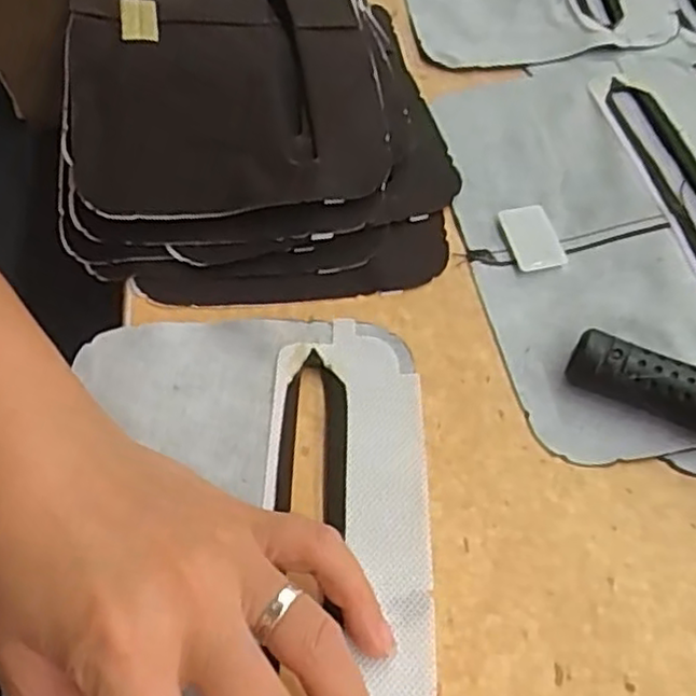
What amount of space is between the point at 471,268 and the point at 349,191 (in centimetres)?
5.7

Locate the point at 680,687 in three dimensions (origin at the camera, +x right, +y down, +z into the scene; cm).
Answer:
(9.3, 9.5, 21.4)

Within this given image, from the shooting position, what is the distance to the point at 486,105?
0.34m

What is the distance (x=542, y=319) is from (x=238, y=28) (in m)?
0.19

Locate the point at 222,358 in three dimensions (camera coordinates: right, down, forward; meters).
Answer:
(-0.046, 0.004, 0.271)

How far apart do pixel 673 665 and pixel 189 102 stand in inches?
10.54

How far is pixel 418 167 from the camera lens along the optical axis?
31.3 cm

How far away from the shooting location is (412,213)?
0.31 metres

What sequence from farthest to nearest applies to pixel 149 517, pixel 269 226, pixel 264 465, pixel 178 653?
1. pixel 269 226
2. pixel 264 465
3. pixel 149 517
4. pixel 178 653

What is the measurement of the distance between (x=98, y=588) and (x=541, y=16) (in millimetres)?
341

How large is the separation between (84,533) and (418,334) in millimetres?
142

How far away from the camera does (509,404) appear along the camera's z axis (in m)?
0.26

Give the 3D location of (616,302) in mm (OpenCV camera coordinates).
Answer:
(100, -17, 281)

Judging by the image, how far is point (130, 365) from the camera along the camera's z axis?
26.8cm

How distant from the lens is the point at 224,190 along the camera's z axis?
294mm

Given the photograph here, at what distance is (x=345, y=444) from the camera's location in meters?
0.26

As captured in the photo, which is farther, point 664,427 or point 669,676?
point 664,427

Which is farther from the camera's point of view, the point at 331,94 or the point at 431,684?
the point at 331,94

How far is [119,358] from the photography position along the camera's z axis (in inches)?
10.65

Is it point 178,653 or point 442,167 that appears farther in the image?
point 442,167

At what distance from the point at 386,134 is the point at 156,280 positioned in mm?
113

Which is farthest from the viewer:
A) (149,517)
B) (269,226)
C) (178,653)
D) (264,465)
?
(269,226)

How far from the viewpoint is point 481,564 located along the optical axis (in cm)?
23.5
